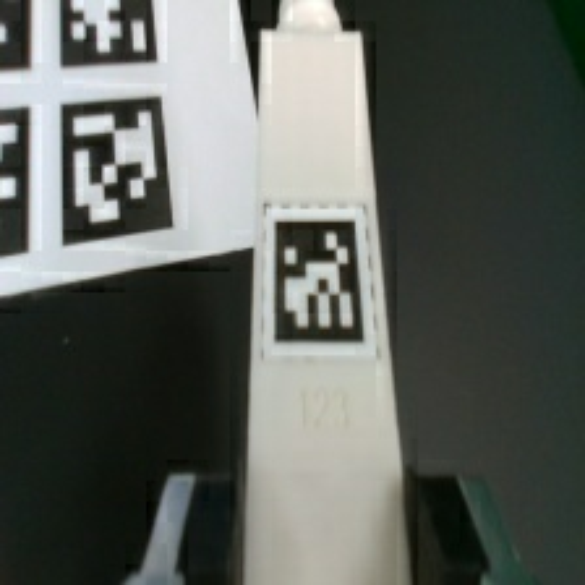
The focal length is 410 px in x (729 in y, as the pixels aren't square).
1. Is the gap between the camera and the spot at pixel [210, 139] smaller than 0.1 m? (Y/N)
N
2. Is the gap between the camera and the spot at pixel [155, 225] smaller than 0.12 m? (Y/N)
N
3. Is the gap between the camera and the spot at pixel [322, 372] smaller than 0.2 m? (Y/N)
Y
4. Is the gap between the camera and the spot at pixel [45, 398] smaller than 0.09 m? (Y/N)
N
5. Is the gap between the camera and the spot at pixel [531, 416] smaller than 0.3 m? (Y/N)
Y
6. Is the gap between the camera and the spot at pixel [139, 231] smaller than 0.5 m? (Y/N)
Y
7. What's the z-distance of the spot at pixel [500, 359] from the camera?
The camera is 0.215 m from the spot at pixel [500, 359].
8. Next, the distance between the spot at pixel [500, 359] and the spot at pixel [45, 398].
About 0.211 m, straight-line.
